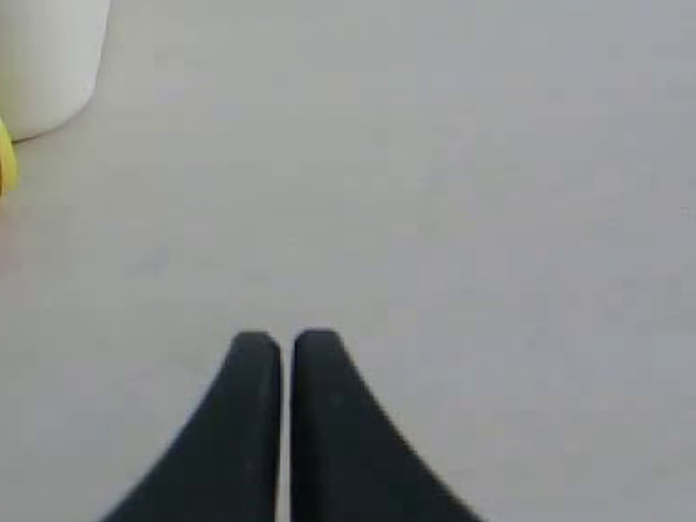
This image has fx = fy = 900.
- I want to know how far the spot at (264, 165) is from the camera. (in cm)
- 44.4 centimeters
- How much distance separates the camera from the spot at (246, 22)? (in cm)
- 55.6 centimeters
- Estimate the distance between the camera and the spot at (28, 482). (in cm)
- 31.1 centimeters
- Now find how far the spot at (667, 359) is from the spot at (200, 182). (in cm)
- 21.9 centimeters
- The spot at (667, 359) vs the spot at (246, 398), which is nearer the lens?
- the spot at (246, 398)
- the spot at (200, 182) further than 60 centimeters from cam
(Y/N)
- N
